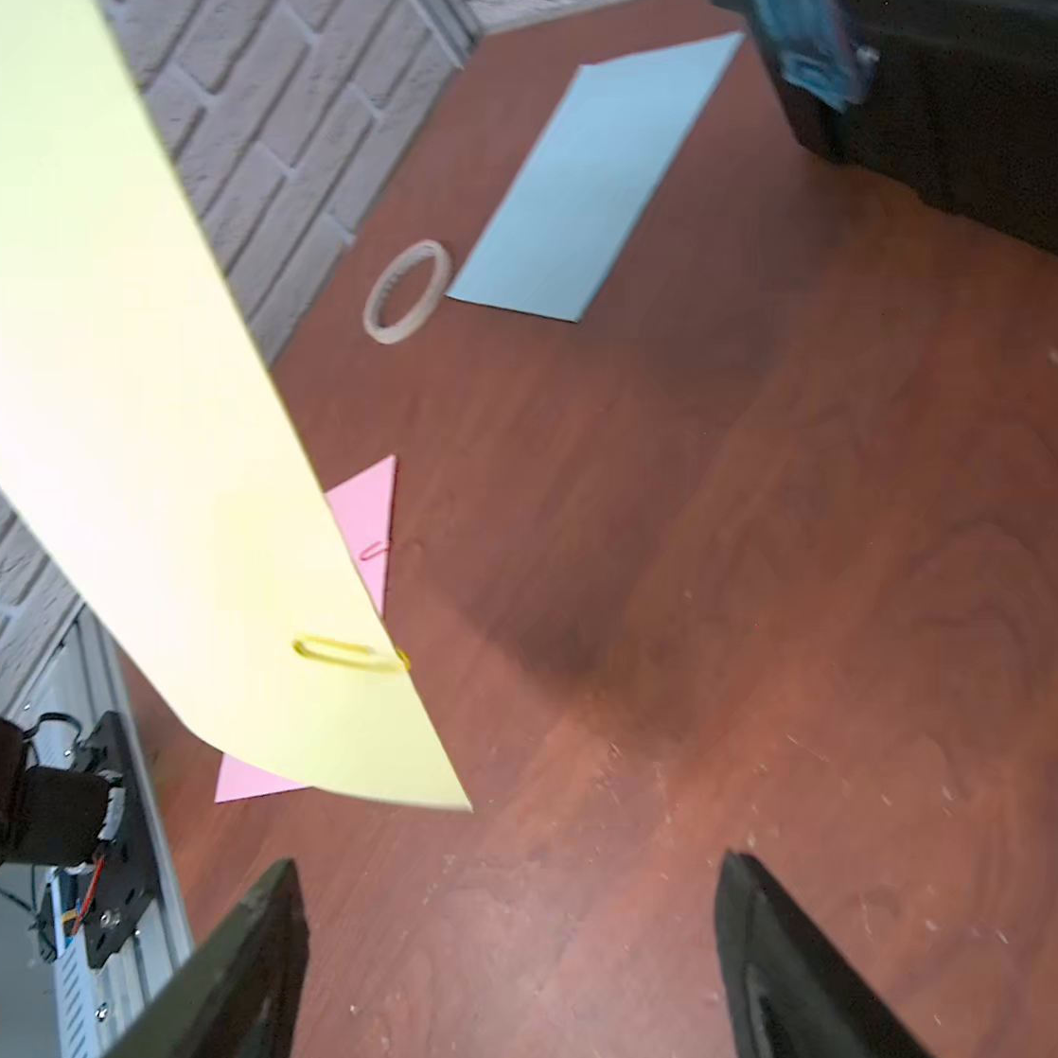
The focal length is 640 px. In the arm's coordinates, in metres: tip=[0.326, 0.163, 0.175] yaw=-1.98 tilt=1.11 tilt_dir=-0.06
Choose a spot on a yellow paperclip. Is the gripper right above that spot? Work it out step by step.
Yellow paperclip: pixel (398, 666)
Going straight down, the gripper lands at: (803, 921)
Offset right in the picture ≈ -0.040 m
Offset up in the picture ≈ 0.045 m
Picture right, in the arm's axes = (cos(yaw), sin(yaw)) = (cos(-1.98), sin(-1.98)) = (-0.398, -0.917)
Picture up, in the arm's axes = (-sin(yaw), cos(yaw)) = (0.917, -0.398)
Move = offset right * picture right + offset up * picture up = -0.040 * (-0.398, -0.917) + 0.045 * (0.917, -0.398) = (0.057, 0.019) m
Target = tip + move = (0.326, 0.163) + (0.057, 0.019) = (0.383, 0.182) m
Distance to move = sqrt(0.057^2 + 0.019^2) = 0.060 m
Lined up (within 0.02 m)? 0.060 >= 0.02, so no
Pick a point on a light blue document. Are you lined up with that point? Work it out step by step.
Light blue document: pixel (556, 232)
Going straight down, the gripper lands at: (803, 921)
Offset right in the picture ≈ -0.078 m
Offset up in the picture ≈ 0.386 m
Picture right, in the arm's axes = (cos(yaw), sin(yaw)) = (cos(-1.98), sin(-1.98)) = (-0.398, -0.917)
Picture up, in the arm's axes = (-sin(yaw), cos(yaw)) = (0.917, -0.398)
Move = offset right * picture right + offset up * picture up = -0.078 * (-0.398, -0.917) + 0.386 * (0.917, -0.398) = (0.385, -0.082) m
Target = tip + move = (0.326, 0.163) + (0.385, -0.082) = (0.711, 0.081) m
Distance to move = sqrt(0.385^2 + (-0.082)^2) = 0.394 m
Lined up (within 0.02 m)? 0.394 >= 0.02, so no
